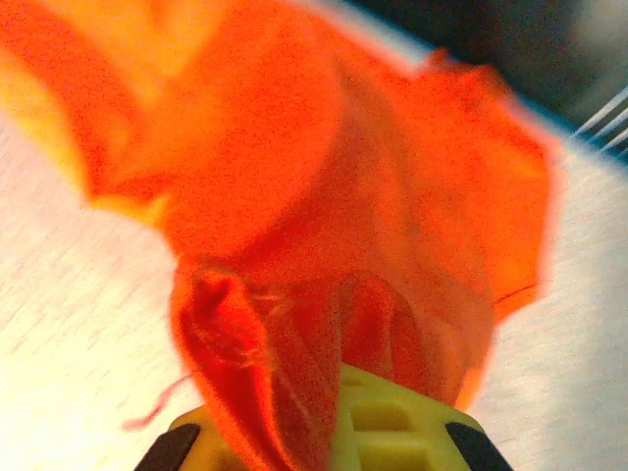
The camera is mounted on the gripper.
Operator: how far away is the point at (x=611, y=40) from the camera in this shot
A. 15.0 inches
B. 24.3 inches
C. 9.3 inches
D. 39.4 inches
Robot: A.
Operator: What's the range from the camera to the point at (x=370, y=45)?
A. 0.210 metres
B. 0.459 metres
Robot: B.
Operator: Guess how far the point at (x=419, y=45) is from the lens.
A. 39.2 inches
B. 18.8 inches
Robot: B.
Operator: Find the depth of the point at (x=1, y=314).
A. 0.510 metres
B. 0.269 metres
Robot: B.
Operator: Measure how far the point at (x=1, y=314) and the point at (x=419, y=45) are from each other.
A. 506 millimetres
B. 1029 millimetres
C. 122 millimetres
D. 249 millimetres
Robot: A.
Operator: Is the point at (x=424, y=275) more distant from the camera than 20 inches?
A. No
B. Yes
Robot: A.
